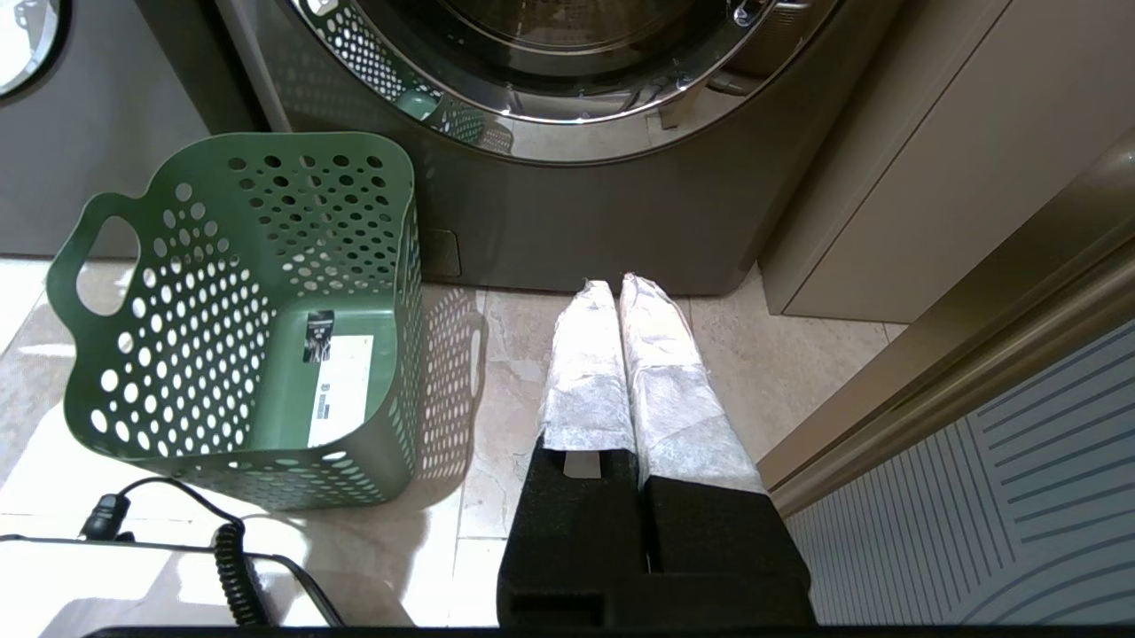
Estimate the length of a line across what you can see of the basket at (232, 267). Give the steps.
Real size ~ 39.8 cm
Edge pixels: (225, 136), (245, 499)
Apparent size = sqrt((245 - 225)**2 + (499 - 136)**2) = 364 px
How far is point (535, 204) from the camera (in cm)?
74.5
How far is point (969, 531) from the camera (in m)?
0.331
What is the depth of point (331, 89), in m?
0.614
